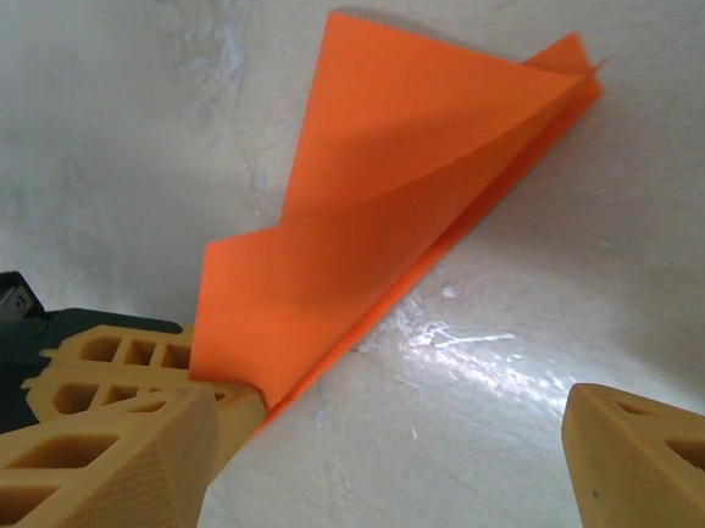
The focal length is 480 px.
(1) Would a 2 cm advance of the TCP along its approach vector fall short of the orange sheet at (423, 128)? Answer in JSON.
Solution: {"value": true}
